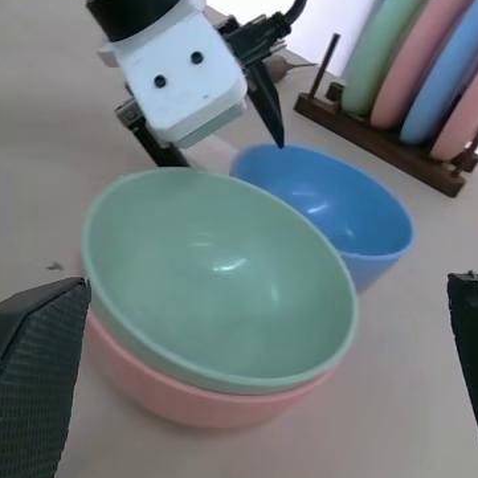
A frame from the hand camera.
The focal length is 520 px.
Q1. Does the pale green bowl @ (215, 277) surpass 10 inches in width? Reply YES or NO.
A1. NO

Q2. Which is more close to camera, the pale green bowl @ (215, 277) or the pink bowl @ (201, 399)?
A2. The pink bowl

